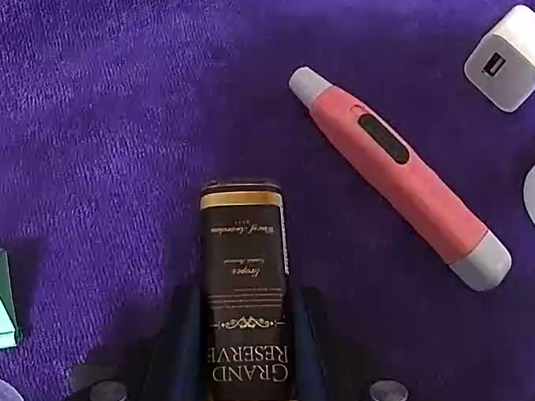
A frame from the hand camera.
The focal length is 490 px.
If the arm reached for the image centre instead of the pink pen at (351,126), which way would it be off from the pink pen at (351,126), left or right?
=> Left
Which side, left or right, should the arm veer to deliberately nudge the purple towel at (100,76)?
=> Left
